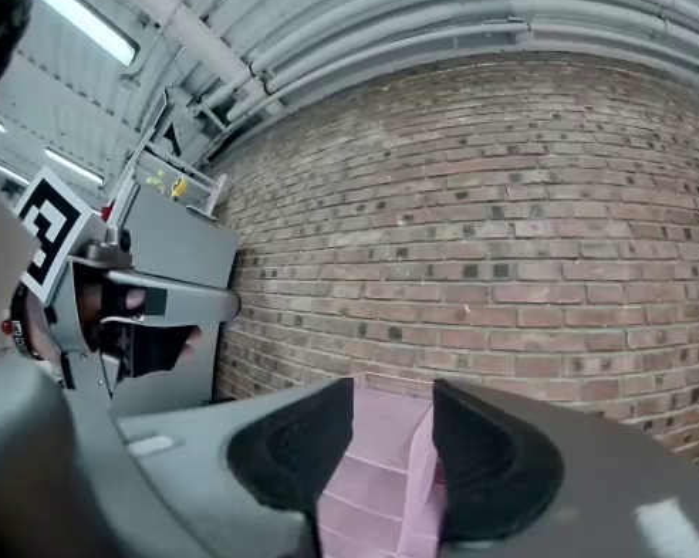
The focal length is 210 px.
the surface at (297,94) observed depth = 55.3in
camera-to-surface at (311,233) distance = 33.3in
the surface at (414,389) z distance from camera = 20.1in
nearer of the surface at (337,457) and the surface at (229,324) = the surface at (337,457)
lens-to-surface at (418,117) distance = 29.0in
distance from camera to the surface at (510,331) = 16.5in
